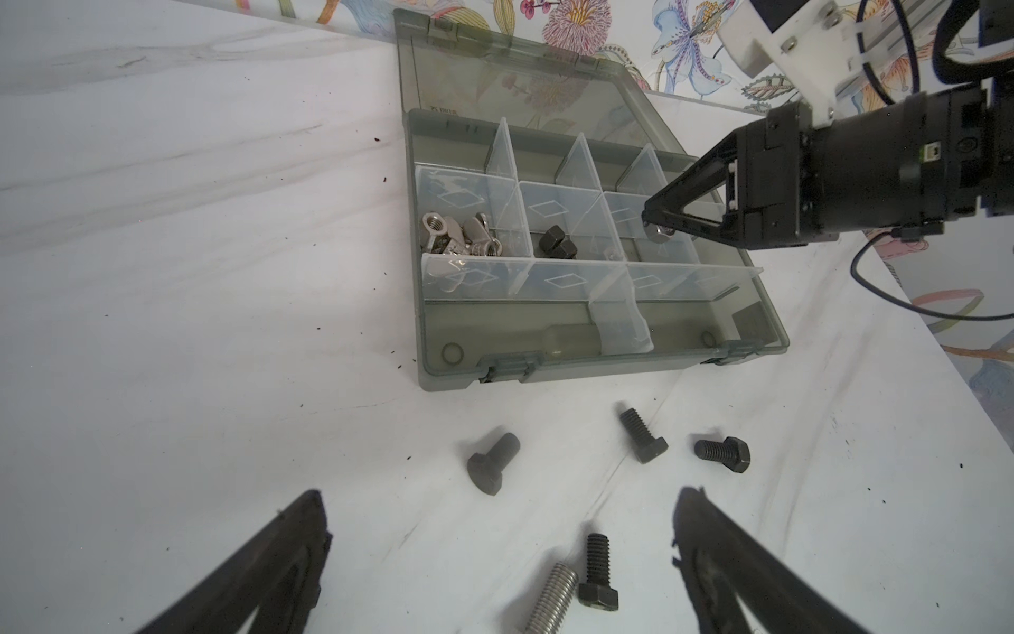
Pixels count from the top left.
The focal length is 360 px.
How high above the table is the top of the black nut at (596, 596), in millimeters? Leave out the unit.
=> 22
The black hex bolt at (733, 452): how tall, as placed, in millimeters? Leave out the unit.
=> 21
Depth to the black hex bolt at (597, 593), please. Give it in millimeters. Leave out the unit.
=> 198
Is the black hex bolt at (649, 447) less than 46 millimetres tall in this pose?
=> Yes
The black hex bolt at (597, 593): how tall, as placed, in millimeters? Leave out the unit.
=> 22
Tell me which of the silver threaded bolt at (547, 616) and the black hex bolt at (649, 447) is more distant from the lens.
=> black hex bolt
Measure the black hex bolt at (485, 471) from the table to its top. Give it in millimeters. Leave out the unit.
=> 21
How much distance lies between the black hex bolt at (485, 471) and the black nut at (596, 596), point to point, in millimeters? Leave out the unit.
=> 88
